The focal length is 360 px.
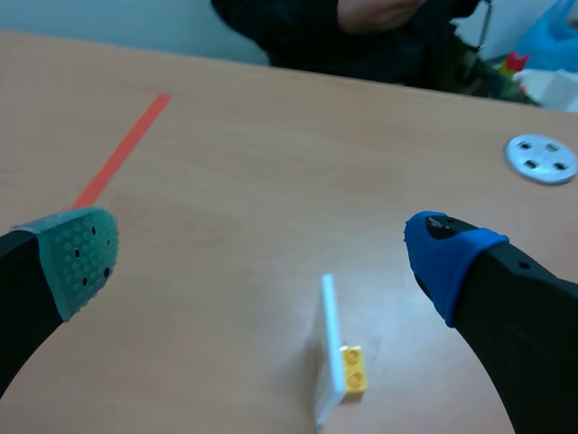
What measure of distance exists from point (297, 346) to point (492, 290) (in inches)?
9.61

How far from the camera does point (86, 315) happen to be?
0.31 metres

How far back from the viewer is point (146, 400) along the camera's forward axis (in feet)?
0.90

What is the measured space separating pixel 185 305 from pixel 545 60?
1678 mm

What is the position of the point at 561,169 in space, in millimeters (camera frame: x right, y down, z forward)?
(309, -53, 404)

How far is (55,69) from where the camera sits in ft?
1.71

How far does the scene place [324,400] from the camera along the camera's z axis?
20.7 cm

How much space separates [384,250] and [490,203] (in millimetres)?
141

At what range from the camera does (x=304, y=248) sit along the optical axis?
354mm

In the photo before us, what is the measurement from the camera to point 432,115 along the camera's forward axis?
47.0cm

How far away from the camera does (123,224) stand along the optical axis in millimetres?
364

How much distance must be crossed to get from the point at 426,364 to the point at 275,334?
12.9cm

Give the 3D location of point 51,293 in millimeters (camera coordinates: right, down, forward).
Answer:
(-60, 19, 86)

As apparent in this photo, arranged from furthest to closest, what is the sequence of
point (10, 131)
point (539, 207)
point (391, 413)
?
1. point (10, 131)
2. point (539, 207)
3. point (391, 413)

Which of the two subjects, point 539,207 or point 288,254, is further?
point 539,207

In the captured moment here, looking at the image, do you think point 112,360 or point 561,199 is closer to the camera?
point 112,360

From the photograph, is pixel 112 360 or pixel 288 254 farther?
pixel 288 254

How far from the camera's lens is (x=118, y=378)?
0.28 m

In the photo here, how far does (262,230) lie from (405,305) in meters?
0.15

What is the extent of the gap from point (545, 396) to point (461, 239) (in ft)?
0.12

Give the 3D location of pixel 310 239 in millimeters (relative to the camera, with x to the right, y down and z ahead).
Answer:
(16, 24, 359)

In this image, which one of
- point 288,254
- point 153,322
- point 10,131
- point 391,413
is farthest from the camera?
point 10,131

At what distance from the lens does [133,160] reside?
0.41 meters
